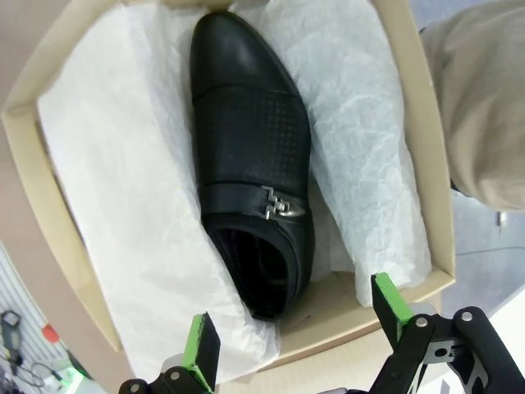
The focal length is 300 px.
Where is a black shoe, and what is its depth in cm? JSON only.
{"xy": [250, 164], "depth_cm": 21.3}
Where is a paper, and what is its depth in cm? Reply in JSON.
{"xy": [124, 206], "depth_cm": 24.1}
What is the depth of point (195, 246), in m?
0.222
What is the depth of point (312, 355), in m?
0.392
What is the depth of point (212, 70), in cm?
20.4
